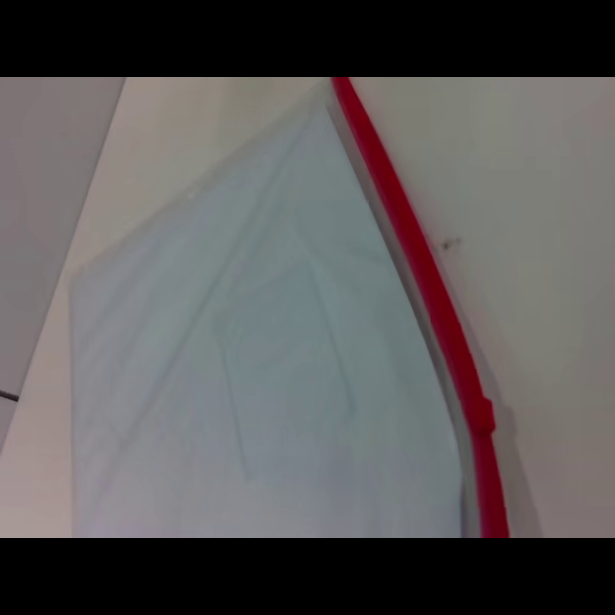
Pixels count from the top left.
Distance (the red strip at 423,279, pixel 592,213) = 6.4 cm
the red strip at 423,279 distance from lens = 23.5 cm
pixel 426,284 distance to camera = 23.4 cm
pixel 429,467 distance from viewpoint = 21.2 cm
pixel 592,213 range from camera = 20.6 cm
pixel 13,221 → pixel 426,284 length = 31.1 cm
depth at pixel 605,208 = 20.4 cm
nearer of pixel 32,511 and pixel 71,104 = pixel 32,511
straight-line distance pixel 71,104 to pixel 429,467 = 39.0 cm
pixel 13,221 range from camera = 41.2 cm
